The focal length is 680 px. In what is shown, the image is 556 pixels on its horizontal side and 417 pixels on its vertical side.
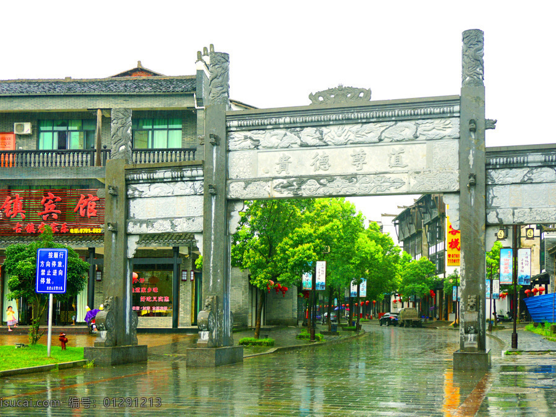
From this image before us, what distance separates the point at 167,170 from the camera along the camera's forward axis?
1832cm

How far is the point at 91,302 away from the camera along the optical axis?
32715 mm

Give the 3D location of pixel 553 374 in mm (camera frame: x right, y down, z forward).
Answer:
(6041, 3649, 14797)

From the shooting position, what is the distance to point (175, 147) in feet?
113

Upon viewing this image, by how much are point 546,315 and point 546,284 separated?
1121cm

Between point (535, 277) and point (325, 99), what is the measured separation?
45.4m

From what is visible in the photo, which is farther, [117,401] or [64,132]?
[64,132]

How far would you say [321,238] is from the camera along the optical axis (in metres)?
32.5

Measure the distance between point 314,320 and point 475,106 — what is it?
1967cm

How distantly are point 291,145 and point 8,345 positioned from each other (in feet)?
38.6

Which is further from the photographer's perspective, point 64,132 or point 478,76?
point 64,132

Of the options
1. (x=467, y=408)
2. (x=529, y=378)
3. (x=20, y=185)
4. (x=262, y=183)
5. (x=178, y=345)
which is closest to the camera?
(x=467, y=408)

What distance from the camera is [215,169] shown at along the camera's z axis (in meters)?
17.7

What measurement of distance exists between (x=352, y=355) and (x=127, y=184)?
10180mm

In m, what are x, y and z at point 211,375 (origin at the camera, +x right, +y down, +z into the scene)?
(-1.46, 3.67, 14.94)

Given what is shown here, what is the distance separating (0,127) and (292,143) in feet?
76.2

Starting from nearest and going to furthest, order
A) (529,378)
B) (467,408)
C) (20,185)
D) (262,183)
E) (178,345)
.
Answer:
1. (467,408)
2. (529,378)
3. (262,183)
4. (178,345)
5. (20,185)

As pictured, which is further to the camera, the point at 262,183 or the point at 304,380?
the point at 262,183

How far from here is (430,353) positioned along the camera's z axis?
2460 centimetres

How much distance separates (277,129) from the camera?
17439mm

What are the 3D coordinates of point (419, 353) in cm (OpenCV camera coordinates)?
(517, 528, 2465)

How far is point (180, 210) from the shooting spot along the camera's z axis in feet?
59.8

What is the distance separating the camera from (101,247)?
32959 mm
